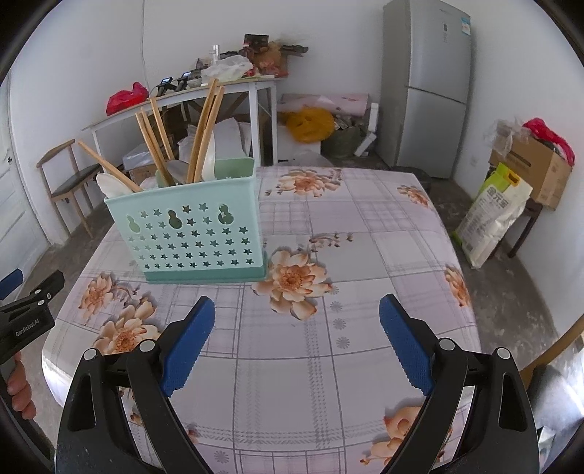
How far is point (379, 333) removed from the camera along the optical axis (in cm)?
20.3

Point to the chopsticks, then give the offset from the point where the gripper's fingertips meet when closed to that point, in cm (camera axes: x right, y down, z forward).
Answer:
(201,130), offset (-8.6, -13.7, 4.6)

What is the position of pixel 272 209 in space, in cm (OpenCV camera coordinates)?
(-4.0, -6.0, 42.0)

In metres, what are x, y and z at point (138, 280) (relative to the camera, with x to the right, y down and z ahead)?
(-0.261, 0.067, 0.307)

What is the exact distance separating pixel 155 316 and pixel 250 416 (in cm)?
18.5

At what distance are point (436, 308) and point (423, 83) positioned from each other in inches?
66.09

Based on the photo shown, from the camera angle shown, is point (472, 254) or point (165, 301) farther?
point (472, 254)

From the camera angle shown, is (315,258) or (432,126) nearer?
(315,258)

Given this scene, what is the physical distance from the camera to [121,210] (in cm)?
19.4

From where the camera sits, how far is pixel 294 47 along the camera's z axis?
51.88 inches

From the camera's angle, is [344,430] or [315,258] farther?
[315,258]

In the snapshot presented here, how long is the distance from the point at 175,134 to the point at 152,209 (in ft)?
6.58

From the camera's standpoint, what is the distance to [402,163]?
151.6cm

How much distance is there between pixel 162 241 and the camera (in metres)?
0.23

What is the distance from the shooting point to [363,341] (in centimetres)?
20.0

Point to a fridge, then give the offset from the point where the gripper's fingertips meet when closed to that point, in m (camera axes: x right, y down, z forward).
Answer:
(426, 84), offset (0.953, -1.161, 0.972)

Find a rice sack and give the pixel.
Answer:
(489, 214)

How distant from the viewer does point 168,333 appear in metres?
0.07

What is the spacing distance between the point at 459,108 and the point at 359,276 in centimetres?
184.1

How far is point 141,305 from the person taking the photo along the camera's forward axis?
0.26 meters
